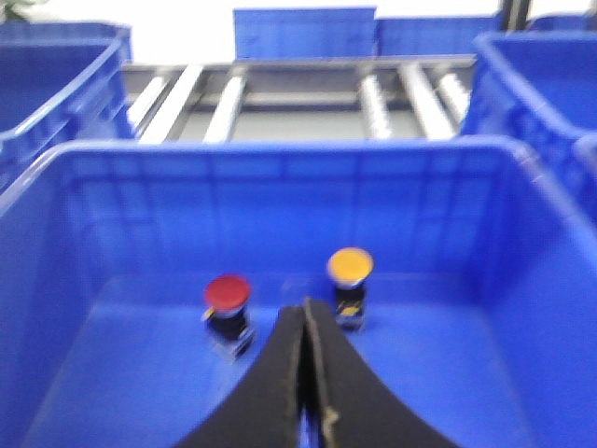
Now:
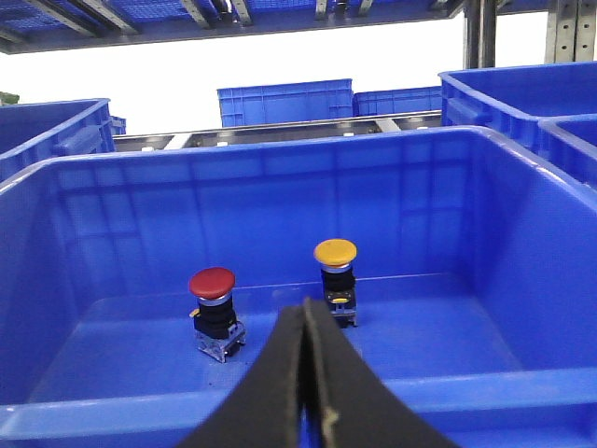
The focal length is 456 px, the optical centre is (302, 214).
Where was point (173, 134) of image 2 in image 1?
[184, 66]
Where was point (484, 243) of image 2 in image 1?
[499, 263]
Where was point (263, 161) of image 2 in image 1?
[284, 163]
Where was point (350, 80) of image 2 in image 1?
[374, 9]
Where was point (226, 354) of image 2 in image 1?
[235, 357]
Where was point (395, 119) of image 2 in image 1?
[419, 66]
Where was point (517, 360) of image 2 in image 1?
[514, 387]
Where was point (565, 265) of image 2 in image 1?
[579, 331]
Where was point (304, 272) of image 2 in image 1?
[315, 267]
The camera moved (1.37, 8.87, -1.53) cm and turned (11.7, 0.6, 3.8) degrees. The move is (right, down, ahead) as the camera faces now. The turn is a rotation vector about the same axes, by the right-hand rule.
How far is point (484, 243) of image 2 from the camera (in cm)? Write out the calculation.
Same point in image 1: (499, 263)
Lens distortion: small
Without the rotation = (499, 263) rotated by (-11.7, -0.6, -3.8) degrees = (507, 346)
Disparity in y = 346 − 243 = 103 px
Pixels from centre = 346 − 214 = 132 px
Depth = (focal length × move down − pixels from centre × move ahead) ÷ disparity = (456 × 8.87 − 132 × (-1.53)) ÷ 103 = (4044.72 − (-201.96)) ÷ 103 = 4246.68 ÷ 103 = 41.2 cm
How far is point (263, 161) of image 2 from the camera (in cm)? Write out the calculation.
Same point in image 1: (284, 163)
Lens distortion: small
Without the rotation = (284, 163) rotated by (-11.7, -0.6, -3.8) degrees = (279, 258)
Disparity in y = 258 − 161 = 97 px
Pixels from centre = 258 − 214 = 44 px
Depth = (focal length × move down − pixels from centre × move ahead) ÷ disparity = (456 × 8.87 − 44 × (-1.53)) ÷ 97 = (4044.72 − (-67.32)) ÷ 97 = 4112.04 ÷ 97 = 42.4 cm
